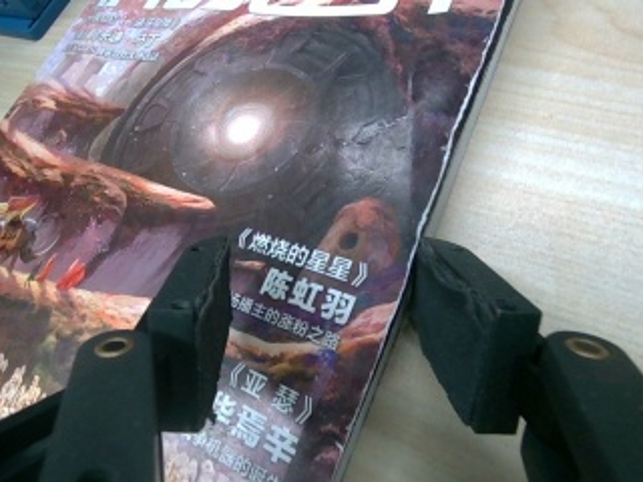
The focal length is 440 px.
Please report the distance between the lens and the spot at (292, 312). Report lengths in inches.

4 in

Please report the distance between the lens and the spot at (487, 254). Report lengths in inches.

5 in

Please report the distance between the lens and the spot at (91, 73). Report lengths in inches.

7 in

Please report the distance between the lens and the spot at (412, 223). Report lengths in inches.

4 in

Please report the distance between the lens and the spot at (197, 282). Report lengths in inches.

3 in

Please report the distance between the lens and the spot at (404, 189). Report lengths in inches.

4 in

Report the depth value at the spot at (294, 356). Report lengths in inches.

4 in

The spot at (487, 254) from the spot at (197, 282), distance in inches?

3 in

